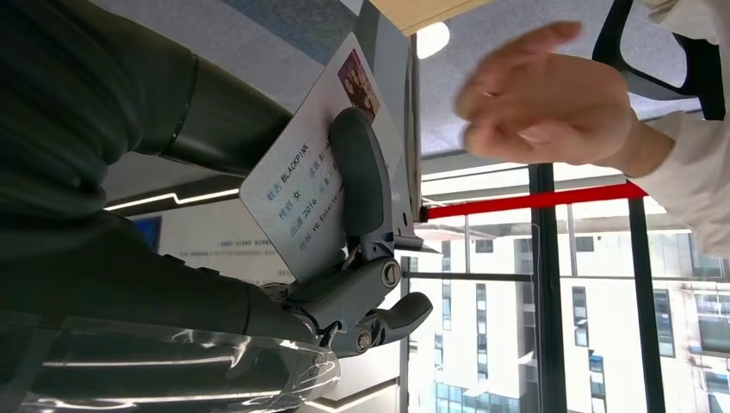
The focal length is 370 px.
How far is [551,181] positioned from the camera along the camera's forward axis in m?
3.543

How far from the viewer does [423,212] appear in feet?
5.236

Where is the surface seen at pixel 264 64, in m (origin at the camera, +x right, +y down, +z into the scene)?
(-0.591, -0.876, 2.205)

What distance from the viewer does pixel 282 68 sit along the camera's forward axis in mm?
2228

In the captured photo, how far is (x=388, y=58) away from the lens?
140.9 cm

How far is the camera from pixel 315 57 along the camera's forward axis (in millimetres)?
2101

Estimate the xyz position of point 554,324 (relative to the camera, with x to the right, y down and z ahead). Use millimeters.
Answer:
(1549, 920, 2984)

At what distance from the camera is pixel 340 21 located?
5.849 ft

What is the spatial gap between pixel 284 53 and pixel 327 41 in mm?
283

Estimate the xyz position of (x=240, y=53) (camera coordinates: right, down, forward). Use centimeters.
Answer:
(-69.7, -89.4, 208.9)

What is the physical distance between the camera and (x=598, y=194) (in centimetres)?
115.3

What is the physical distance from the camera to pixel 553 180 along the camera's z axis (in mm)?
3541

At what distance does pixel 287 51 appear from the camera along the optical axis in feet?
6.708
